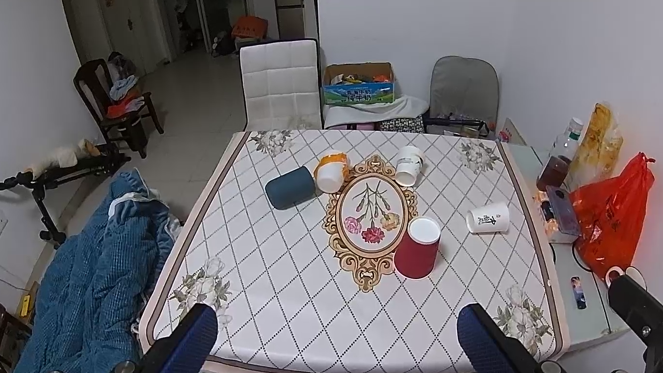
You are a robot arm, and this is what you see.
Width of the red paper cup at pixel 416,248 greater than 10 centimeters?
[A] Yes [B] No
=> B
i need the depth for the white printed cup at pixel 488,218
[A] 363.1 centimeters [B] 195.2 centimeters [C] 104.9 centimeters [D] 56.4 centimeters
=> D
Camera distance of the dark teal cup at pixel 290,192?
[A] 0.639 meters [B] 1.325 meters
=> A
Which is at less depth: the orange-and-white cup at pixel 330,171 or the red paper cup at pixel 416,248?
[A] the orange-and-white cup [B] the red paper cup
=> B
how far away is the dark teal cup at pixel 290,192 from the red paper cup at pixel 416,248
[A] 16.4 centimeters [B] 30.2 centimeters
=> B
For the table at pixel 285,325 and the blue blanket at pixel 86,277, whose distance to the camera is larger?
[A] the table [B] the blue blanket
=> B
